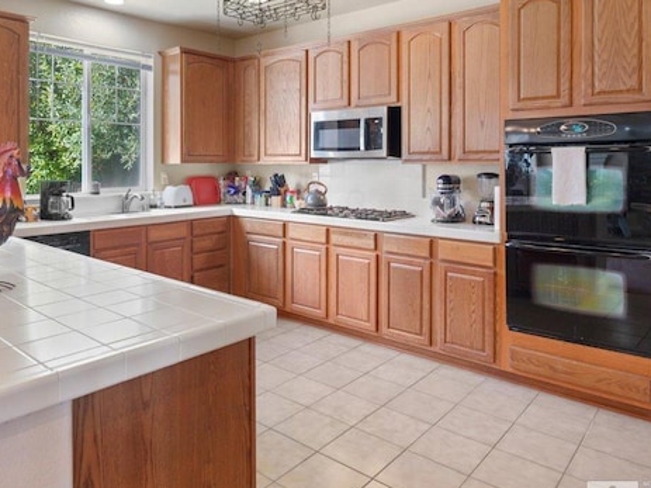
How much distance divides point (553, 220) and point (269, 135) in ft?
8.66

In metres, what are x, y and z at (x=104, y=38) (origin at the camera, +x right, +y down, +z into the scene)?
(-1.89, -1.76, 4.35)

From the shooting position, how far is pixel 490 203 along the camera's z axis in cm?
379

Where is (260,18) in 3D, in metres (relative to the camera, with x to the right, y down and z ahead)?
(-0.38, -1.31, 3.04)

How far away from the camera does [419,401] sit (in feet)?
10.3

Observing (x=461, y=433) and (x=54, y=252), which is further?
(x=461, y=433)

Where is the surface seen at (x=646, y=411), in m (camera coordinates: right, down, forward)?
(1.67, 0.87, 2.99)

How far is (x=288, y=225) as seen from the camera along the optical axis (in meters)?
4.41

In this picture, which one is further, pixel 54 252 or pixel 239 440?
pixel 54 252

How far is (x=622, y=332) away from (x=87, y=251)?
340 cm

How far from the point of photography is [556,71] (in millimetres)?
3069

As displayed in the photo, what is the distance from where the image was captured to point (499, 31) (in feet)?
11.1

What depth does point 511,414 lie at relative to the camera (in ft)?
9.91

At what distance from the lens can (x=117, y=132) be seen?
4.63 metres

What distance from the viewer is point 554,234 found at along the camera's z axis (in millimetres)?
3112

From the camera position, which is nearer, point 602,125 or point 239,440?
point 239,440

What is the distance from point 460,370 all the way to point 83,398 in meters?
2.94

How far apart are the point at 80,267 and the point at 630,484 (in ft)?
7.98

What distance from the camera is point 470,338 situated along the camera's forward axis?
3.52 m

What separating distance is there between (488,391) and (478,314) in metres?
0.47

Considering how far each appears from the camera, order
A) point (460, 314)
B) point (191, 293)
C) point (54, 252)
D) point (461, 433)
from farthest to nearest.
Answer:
point (460, 314) → point (461, 433) → point (54, 252) → point (191, 293)

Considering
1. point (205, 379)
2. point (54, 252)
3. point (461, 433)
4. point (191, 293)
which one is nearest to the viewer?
point (205, 379)

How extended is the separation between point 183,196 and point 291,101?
51.4 inches
